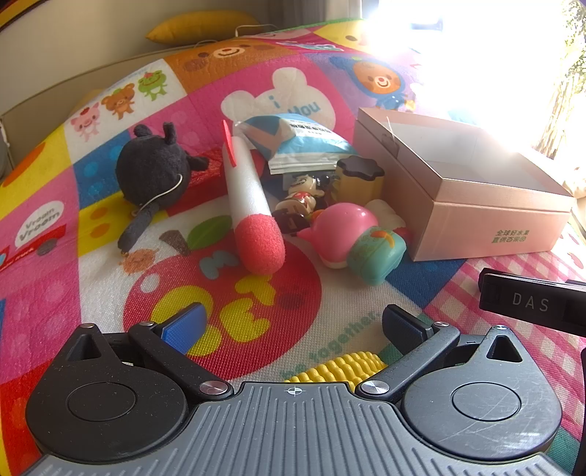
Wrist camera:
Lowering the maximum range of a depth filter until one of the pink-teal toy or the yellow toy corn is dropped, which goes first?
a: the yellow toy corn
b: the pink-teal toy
b

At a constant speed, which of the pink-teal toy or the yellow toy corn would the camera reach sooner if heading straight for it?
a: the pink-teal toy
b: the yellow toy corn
b

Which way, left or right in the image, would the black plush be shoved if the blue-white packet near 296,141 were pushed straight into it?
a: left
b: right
a

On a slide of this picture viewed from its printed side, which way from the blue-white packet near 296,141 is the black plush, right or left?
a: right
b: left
b

